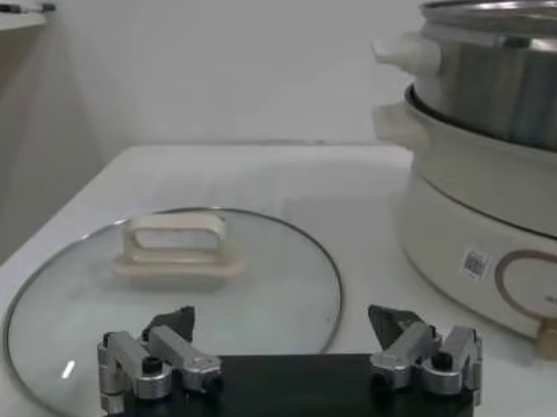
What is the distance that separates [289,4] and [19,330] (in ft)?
1.746

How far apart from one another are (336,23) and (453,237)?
417mm

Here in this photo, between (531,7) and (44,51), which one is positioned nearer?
(531,7)

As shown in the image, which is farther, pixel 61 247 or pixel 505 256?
pixel 61 247

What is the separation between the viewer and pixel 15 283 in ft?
1.299

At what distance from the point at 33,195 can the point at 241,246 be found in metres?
0.532

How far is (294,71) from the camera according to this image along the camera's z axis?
0.669 meters

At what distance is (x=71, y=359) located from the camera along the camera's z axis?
313mm

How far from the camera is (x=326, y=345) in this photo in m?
0.328

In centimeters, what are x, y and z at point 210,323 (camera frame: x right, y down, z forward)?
(-5.5, 9.2, 34.9)

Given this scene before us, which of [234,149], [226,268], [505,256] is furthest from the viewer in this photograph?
[234,149]

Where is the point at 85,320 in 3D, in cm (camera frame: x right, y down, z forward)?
(-15.8, 9.2, 35.0)

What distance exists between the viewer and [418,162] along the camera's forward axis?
1.246 feet

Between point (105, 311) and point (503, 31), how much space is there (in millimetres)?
352

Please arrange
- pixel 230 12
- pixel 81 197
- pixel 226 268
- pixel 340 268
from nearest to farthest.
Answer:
1. pixel 226 268
2. pixel 340 268
3. pixel 81 197
4. pixel 230 12

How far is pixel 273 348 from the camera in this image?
32.6cm

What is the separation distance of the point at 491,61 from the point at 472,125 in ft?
0.142

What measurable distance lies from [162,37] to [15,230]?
0.475 m

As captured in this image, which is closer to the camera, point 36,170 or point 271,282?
point 271,282

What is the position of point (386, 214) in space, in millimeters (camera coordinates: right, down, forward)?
(123, 7, 508)

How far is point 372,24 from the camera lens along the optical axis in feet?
2.081

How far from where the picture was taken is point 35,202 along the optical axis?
2.577 feet

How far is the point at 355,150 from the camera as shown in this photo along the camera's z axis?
2.277ft
